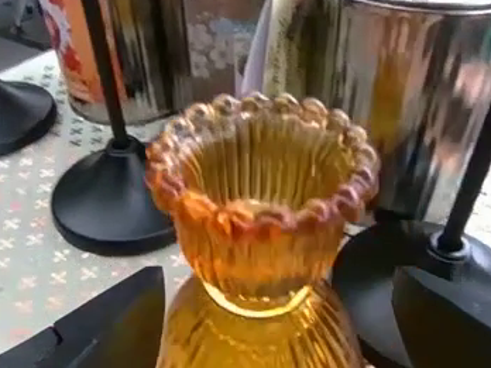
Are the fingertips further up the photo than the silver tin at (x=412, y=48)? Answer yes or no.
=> No.
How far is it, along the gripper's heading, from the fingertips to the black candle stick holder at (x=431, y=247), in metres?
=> Around 0.047m forward.
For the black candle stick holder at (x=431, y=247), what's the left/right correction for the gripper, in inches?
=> About 2.0in to the right, I think.
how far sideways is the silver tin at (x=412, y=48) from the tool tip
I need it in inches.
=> From here, 1.5in to the right.
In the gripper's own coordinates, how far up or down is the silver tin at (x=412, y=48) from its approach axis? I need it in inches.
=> Shift 2.0in up.
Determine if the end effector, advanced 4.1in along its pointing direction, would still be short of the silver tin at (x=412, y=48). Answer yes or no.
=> no
